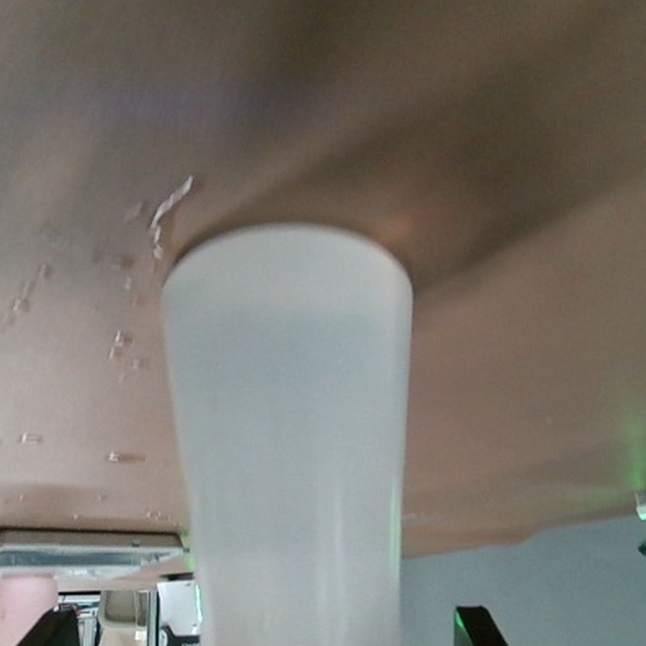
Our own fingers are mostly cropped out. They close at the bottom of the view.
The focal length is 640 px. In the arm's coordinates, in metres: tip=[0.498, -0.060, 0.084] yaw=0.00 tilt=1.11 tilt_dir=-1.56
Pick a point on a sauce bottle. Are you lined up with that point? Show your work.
Sauce bottle: pixel (290, 512)
Where the gripper would land if it went straight down: (267, 300)
Offset right in the picture ≈ 0.006 m
Offset up in the picture ≈ 0.022 m (measured parallel to the ground, though from here the point appears below the landing spot)
Picture right, in the arm's axes = (cos(yaw), sin(yaw)) = (cos(0.00), sin(0.00)) = (1.000, 0.000)
Picture up, in the arm's axes = (-sin(yaw), cos(yaw)) = (0.000, 1.000)
Move = offset right · picture right + offset up · picture up = 0.006 · (1.000, 0.000) + 0.022 · (0.000, 1.000) = (0.006, 0.022) m
New position = tip + move = (0.498, -0.060) + (0.006, 0.022) = (0.504, -0.038) m
Distance to move = √(0.006² + 0.022²) = 0.023 m
Lined up (within 0.02 m)? 0.023 ≥ 0.02, so no
